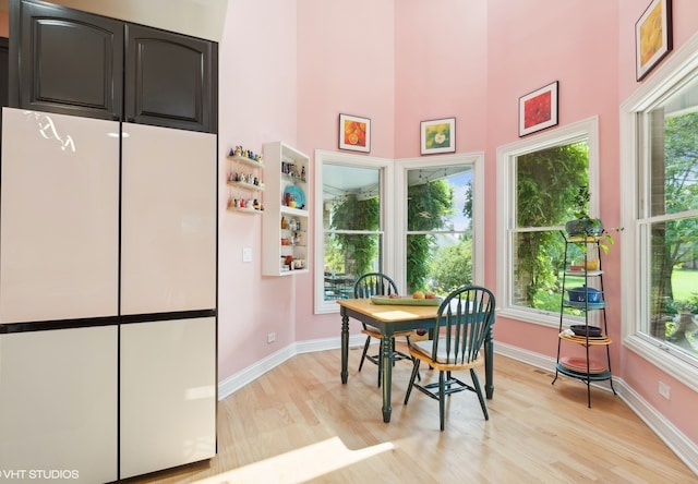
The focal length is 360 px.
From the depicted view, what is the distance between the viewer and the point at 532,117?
146 inches

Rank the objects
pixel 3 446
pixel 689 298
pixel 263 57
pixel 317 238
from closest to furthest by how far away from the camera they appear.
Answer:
pixel 3 446 → pixel 689 298 → pixel 263 57 → pixel 317 238

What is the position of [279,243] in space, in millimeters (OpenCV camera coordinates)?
(-673, 16, 3467)

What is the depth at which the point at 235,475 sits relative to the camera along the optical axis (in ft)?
6.35

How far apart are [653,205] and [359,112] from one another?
311 cm

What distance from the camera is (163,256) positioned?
1.89m

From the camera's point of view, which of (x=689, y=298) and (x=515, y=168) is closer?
(x=689, y=298)

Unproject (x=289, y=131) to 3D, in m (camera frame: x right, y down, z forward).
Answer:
(-0.66, -1.23, 3.96)

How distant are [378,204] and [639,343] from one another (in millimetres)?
2963

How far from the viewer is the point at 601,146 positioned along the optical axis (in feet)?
10.2

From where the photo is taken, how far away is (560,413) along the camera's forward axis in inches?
104

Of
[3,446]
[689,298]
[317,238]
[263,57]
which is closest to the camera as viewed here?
[3,446]

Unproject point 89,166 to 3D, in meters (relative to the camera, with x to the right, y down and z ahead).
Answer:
(-1.27, -0.37, 1.75)

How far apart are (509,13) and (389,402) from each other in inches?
167

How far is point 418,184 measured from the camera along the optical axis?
465 centimetres

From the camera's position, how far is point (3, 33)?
2.07 m

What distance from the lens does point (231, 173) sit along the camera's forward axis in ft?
10.1

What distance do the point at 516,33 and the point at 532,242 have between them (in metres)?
2.29

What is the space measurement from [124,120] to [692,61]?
3207 mm

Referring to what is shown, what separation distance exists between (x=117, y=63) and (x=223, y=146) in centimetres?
118

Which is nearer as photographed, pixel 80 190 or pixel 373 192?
pixel 80 190

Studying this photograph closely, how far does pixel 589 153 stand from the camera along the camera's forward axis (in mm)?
3230

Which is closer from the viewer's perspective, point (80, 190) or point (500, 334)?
point (80, 190)
